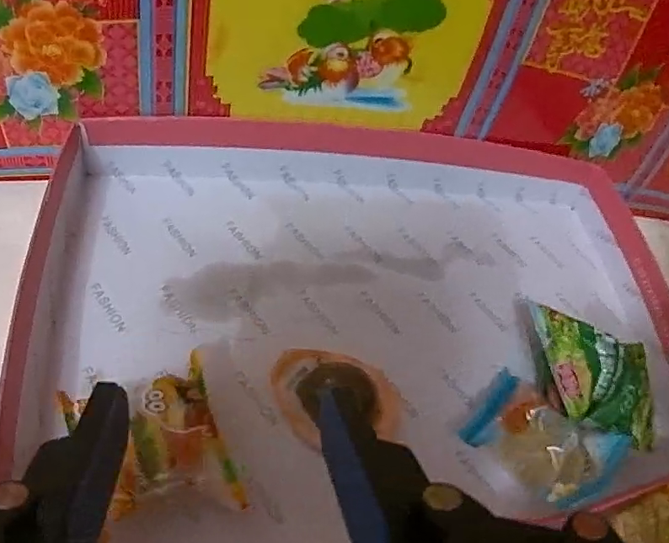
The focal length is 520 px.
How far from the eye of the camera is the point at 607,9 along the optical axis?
195 millimetres

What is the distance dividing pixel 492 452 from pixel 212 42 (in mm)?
191

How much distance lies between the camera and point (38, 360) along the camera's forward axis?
149mm

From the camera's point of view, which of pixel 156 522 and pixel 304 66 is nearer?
pixel 156 522

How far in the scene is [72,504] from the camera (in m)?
0.069

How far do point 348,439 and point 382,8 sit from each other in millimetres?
160

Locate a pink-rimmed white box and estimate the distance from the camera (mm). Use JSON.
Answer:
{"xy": [40, 296], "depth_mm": 156}

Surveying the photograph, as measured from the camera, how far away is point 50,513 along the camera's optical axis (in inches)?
2.61

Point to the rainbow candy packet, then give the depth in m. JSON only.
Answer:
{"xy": [179, 448], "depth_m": 0.138}

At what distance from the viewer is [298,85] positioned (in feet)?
0.679

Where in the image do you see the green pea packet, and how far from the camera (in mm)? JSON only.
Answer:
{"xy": [592, 376], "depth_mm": 186}

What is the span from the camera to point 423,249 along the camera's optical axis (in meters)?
0.237

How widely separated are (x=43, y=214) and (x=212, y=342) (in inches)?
3.06

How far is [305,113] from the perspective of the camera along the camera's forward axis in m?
0.220

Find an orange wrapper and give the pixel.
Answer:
(335, 385)

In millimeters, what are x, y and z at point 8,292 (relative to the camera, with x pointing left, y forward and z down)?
(126, 172, 9)

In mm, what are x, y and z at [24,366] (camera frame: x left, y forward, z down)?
(95, 137, 31)

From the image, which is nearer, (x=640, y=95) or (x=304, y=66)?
(x=304, y=66)

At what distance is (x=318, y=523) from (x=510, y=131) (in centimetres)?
20.3

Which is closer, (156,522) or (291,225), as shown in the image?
(156,522)

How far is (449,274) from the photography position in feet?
0.762

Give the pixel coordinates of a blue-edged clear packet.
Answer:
(537,439)
